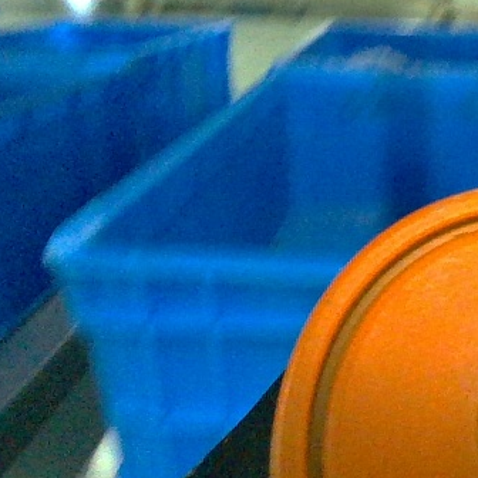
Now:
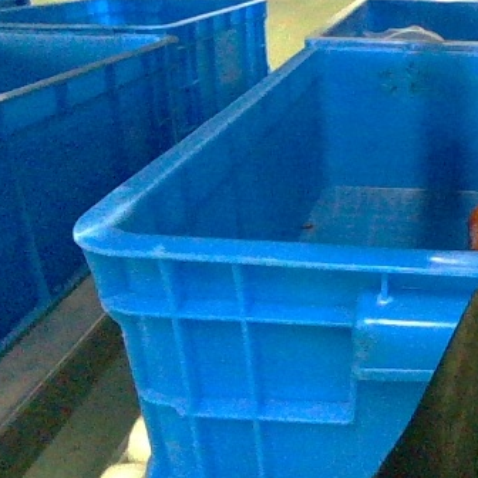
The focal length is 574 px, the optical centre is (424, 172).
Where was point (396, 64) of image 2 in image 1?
[358, 91]
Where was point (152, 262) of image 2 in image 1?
[124, 274]
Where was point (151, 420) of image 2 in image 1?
[120, 430]
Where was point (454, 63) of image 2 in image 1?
[415, 90]
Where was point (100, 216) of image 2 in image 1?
[71, 232]
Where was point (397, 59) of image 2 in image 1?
[359, 86]
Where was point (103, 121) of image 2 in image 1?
[68, 145]
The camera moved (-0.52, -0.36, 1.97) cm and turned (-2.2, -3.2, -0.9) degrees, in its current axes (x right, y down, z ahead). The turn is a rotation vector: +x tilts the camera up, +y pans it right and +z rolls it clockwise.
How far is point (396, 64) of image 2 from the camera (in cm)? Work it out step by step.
In image 1: (358, 91)
Lens distortion: small
Without the rotation = (358, 91) rotated by (2.2, 3.2, 0.9) degrees = (391, 68)
Shift in x = 391 − 396 = -5 px, too small to triangulate
Depth by eye ≈ 58.7 cm
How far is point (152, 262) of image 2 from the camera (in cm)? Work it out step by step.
In image 1: (124, 274)
Lens distortion: small
Without the rotation = (124, 274) rotated by (2.2, 3.2, 0.9) degrees = (164, 245)
Shift in y = 245 − 262 = -17 px
Pixels from centre = 245 − 172 = 73 px
Depth = (focal length × move down − pixels from centre × move ahead) ÷ shift = (574 × (-0.36) − 73 × 1.97) ÷ (-17) = (-206.64 − 143.81) ÷ (-17) = -350.45 ÷ (-17) = 20.6 cm
